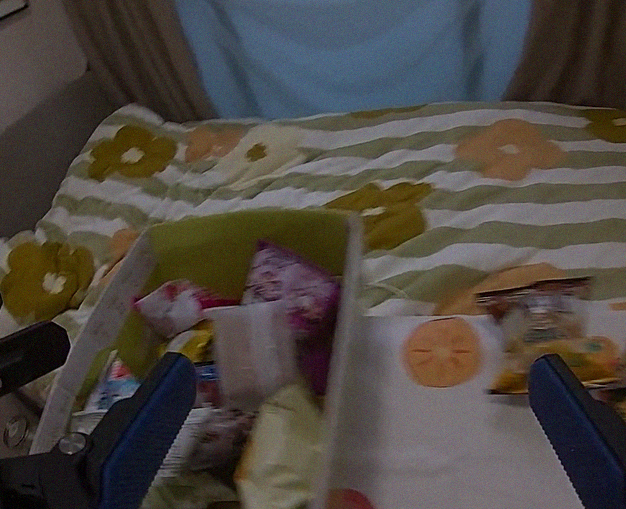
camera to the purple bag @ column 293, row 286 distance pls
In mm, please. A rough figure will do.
370 millimetres
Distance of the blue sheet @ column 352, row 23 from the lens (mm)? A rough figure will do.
1259 millimetres
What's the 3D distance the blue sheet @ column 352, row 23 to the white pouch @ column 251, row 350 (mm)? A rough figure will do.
1317 millimetres
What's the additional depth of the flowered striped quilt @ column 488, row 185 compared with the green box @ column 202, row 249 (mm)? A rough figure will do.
386 millimetres
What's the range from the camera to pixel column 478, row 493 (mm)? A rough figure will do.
267 millimetres
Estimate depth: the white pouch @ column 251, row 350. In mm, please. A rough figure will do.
323 millimetres
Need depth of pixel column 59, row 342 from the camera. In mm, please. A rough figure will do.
246 millimetres
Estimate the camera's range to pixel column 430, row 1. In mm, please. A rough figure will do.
1139 millimetres
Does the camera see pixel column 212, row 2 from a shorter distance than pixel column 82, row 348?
no
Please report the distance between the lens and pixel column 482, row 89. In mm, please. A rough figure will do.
1319 millimetres
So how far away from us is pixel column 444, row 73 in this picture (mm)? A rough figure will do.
1316 millimetres
